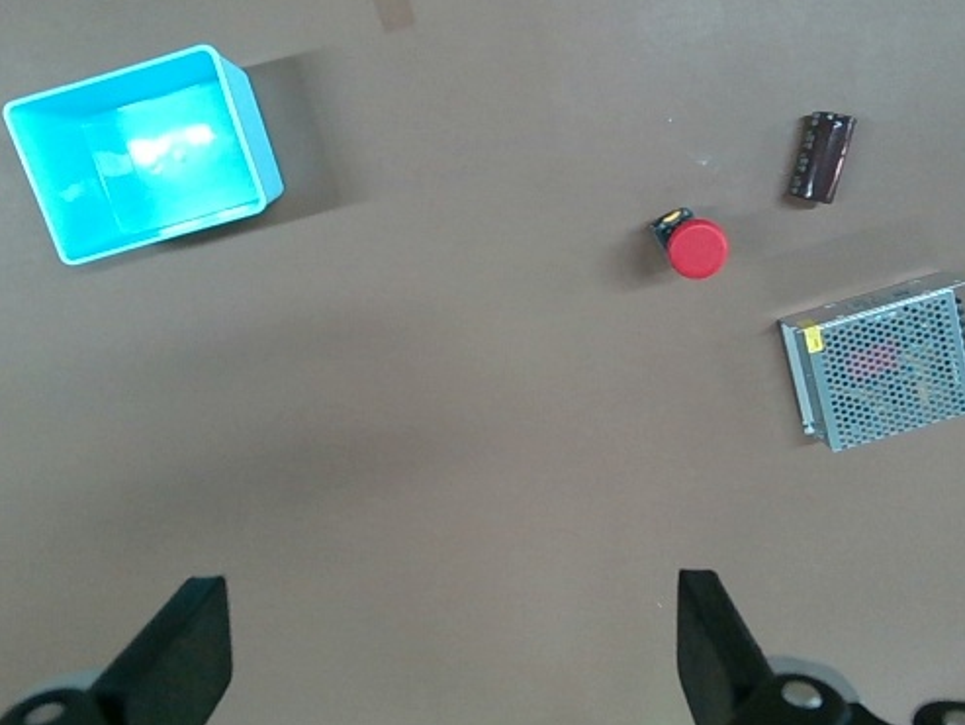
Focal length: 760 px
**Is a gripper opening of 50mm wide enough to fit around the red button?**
yes

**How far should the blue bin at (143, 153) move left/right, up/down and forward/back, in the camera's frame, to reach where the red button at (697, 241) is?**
right 387mm, down 70mm, back 65mm

